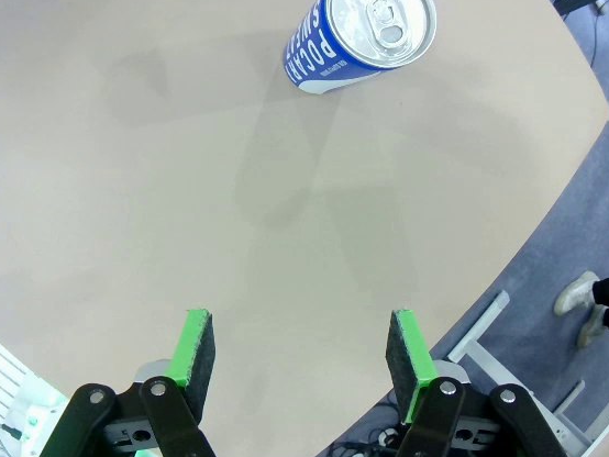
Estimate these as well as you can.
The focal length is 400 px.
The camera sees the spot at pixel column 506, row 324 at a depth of 145 centimeters.
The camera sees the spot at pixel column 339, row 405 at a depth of 35 centimeters.
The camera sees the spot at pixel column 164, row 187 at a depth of 28 centimeters.
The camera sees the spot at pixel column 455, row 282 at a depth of 34 centimeters.
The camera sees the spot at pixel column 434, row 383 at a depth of 10 centimeters.
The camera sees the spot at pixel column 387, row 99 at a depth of 29 centimeters.
